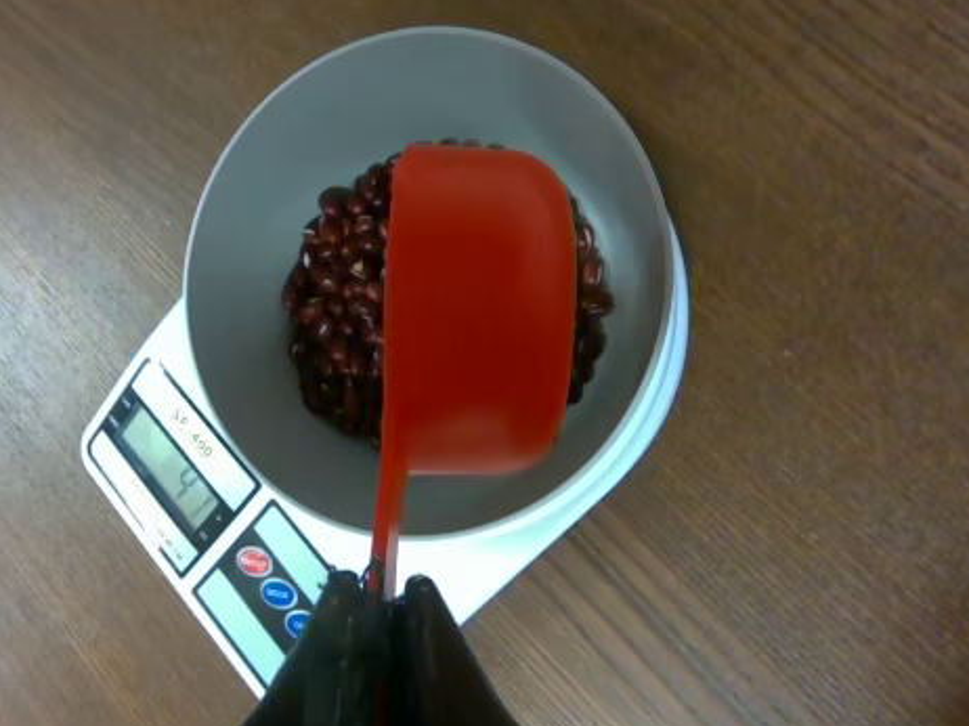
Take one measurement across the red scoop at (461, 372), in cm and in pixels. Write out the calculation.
True span ~ 2.7 cm
Edge pixels: (385, 369), (569, 378)
Span in pixels = sqrt((569 - 385)**2 + (378 - 369)**2) = 184 px
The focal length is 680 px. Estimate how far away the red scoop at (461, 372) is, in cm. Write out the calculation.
Depth = focal length * true span / span in pixels = 680 * 2.7 / 184 = 10.0 cm
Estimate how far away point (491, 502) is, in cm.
16.3
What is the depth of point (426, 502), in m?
0.17
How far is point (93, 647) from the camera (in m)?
0.29
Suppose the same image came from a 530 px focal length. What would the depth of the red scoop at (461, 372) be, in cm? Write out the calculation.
Depth = focal length * true span / span in pixels = 530 * 2.7 / 184 = 7.8 cm
